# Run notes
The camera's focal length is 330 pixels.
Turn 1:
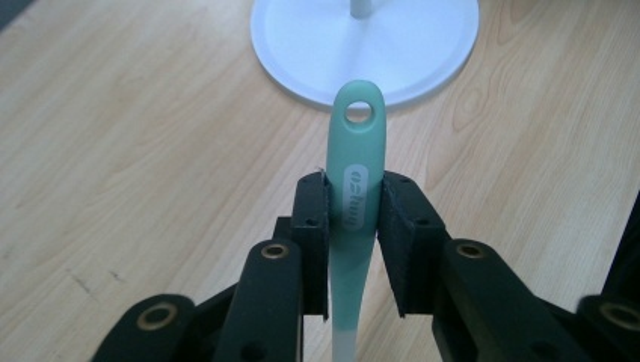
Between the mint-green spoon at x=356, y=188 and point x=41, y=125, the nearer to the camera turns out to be the mint-green spoon at x=356, y=188.
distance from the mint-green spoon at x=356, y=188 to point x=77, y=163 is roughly 30cm
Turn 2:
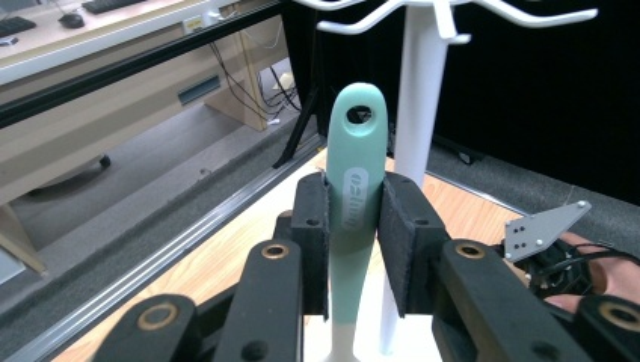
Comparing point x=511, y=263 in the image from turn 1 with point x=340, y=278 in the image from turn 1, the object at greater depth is point x=511, y=263 in the image from turn 1.
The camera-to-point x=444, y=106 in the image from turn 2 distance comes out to 148cm.
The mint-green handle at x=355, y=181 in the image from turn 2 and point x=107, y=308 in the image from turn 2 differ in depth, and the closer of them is the mint-green handle at x=355, y=181 in the image from turn 2.
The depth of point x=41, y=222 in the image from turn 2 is 145cm.
